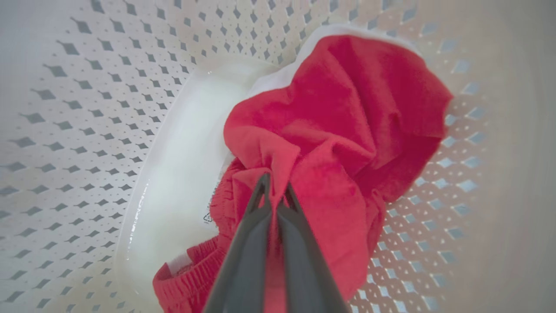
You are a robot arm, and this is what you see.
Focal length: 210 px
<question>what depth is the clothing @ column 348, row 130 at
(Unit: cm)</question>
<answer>Approx. 14.6 cm</answer>
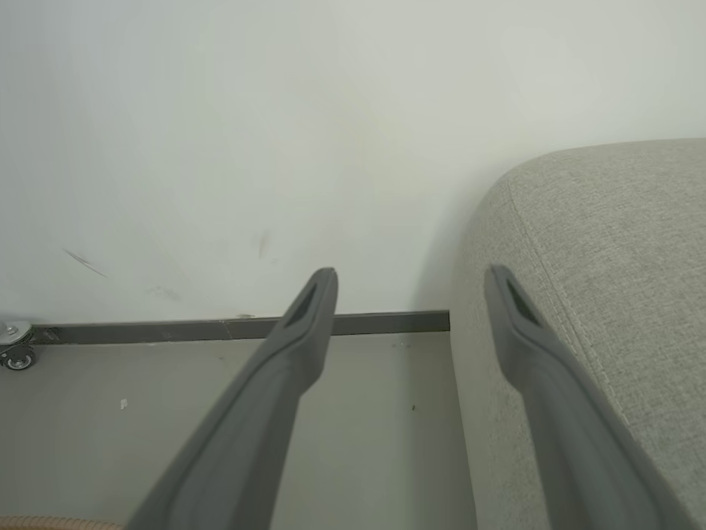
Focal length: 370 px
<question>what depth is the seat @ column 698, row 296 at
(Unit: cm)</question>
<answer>Approx. 15.7 cm</answer>
